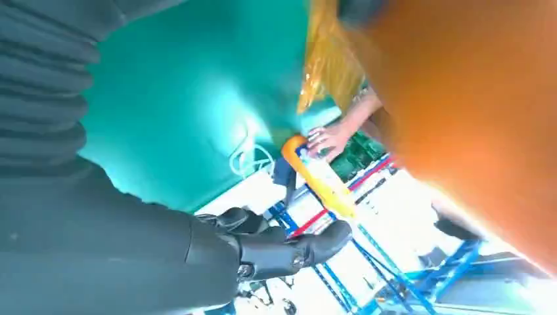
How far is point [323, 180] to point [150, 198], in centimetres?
Close to 41.8 centimetres.

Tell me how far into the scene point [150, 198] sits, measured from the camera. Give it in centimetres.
I'd estimate 59.9 centimetres.

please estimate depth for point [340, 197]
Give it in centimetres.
The depth is 73.8 centimetres.

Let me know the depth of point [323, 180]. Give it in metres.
Looks like 0.749 metres.

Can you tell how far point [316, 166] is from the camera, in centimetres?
76.9 centimetres.

